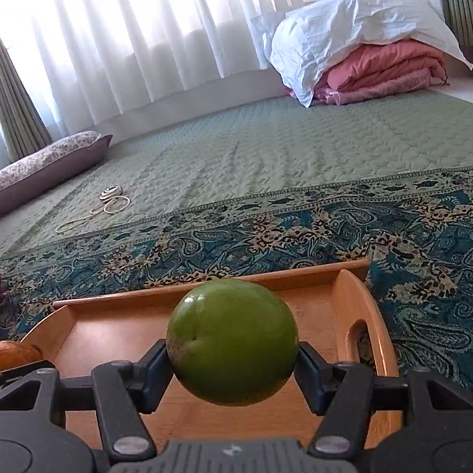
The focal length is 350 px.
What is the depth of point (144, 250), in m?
0.504
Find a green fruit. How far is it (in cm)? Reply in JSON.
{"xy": [232, 341], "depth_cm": 10.9}
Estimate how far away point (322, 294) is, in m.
0.319
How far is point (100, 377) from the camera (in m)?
0.086
